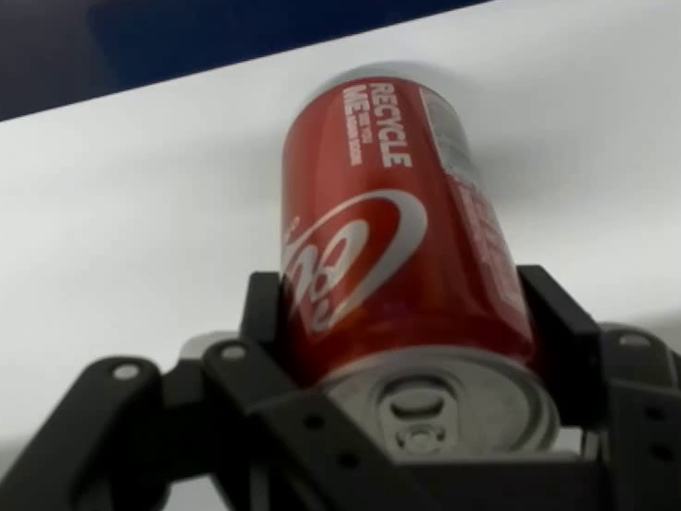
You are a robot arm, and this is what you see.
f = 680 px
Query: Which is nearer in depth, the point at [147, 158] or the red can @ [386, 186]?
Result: The red can @ [386, 186]
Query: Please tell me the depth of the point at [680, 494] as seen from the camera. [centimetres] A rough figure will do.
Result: 8 centimetres
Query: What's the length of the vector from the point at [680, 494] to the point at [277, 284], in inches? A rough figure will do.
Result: 4 inches
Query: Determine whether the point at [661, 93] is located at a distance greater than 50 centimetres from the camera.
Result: No
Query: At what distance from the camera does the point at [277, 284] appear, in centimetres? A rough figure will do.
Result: 15 centimetres
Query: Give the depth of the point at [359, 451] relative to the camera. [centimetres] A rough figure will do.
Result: 9 centimetres
